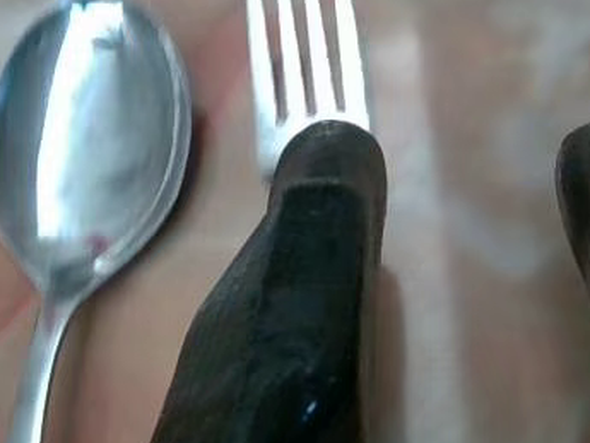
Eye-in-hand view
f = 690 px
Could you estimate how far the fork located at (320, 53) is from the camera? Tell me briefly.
Roughly 5.5in from the viewpoint.
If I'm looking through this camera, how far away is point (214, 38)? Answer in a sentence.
I'd say 5.8in.
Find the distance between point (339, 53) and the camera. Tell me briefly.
Close to 5.5in.
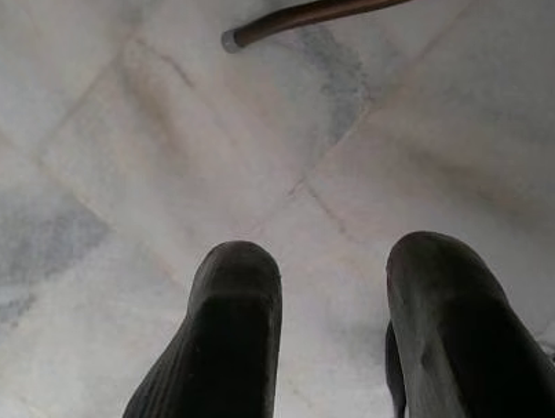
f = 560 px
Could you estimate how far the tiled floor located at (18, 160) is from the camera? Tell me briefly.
Roughly 27.6in from the viewpoint.
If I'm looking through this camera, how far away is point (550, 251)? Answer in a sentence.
I'd say 24.1in.
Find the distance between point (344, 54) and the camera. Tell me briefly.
Close to 25.8in.
